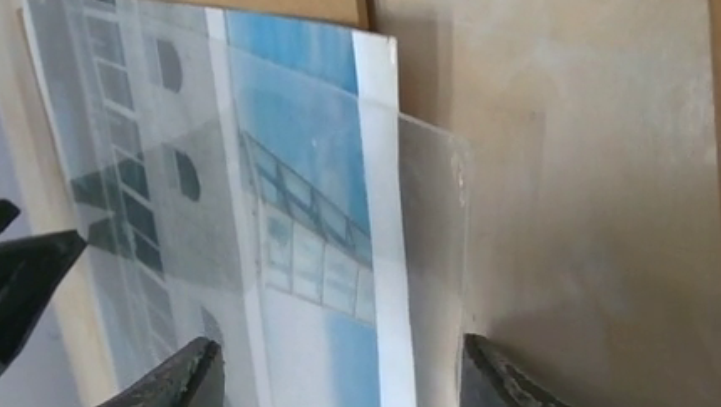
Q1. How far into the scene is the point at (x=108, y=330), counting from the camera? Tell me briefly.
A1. The distance between the lens and the point at (x=108, y=330) is 16.7 inches.

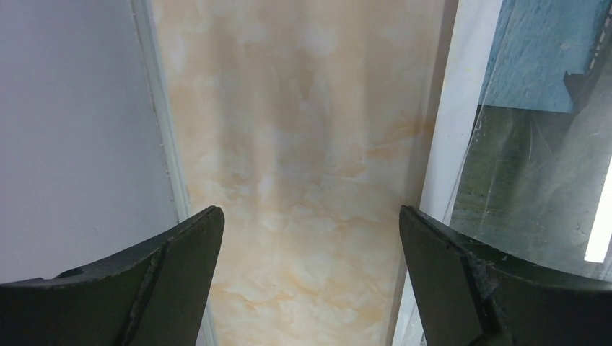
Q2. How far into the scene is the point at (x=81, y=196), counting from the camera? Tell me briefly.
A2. The distance between the lens and the point at (x=81, y=196) is 7.5 inches.

